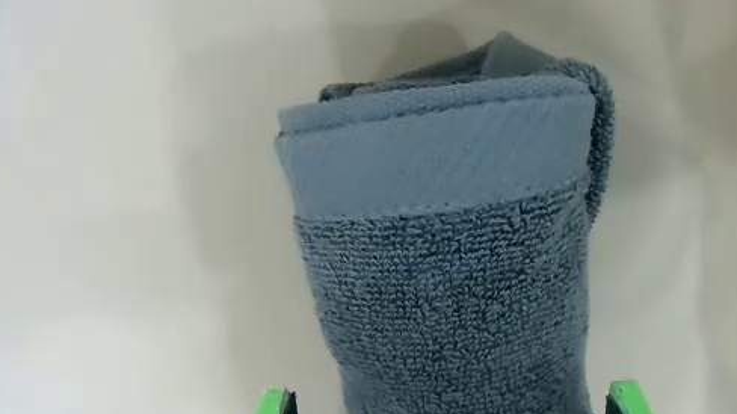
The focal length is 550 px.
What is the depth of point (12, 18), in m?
0.161
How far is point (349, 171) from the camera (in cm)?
12.0
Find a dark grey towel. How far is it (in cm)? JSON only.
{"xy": [453, 299], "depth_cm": 12.7}
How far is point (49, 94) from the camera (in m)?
0.172
